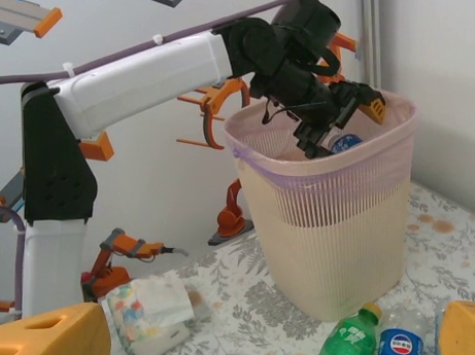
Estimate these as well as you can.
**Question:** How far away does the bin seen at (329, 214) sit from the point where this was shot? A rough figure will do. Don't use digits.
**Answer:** Fifty-one centimetres.

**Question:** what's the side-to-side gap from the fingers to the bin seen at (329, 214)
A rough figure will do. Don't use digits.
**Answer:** Seven centimetres right.

